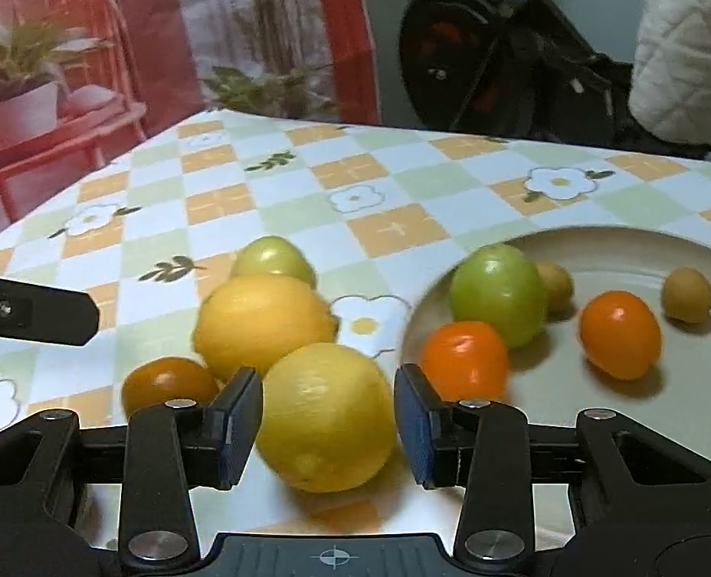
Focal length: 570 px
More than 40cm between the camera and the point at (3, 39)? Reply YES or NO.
YES.
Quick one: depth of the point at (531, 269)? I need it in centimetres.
25cm or so.
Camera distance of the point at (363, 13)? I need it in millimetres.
Roughly 1089mm.
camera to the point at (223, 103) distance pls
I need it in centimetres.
Roughly 102cm.
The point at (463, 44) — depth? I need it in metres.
Roughly 1.21m from the viewpoint.
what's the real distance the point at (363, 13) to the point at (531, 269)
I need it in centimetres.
It comes to 101cm.
